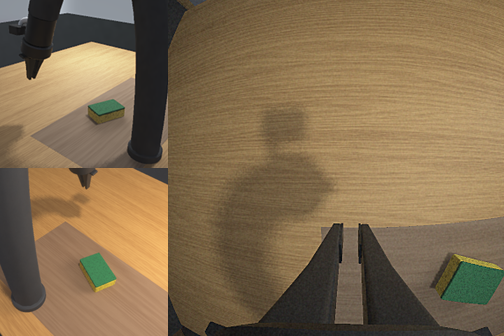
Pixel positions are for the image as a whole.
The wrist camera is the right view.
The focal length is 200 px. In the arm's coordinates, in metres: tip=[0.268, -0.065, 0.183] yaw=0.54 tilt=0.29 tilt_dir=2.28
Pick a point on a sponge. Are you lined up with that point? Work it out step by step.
Sponge: at (469, 281)
Spot straight below the gripper: (357, 197)
Gap right in the image ≈ 0.173 m
Gap up in the image ≈ -0.124 m
Image right, in the arm's axes = (cos(yaw), sin(yaw)) = (cos(0.54), sin(0.54)) = (0.858, 0.514)
Image up, in the arm's axes = (-sin(yaw), cos(yaw)) = (-0.514, 0.858)
Move = gap right * image right + gap up * image up = 0.173 * (0.858, 0.514) + (-0.124) * (-0.514, 0.858) = (0.212, -0.017) m
Target = tip + move = (0.268, -0.065) + (0.212, -0.017) = (0.480, -0.082) m
Distance to move = sqrt(0.212^2 + (-0.017)^2) = 0.213 m
Lined up (within 0.02 m)? 0.213 >= 0.02, so no
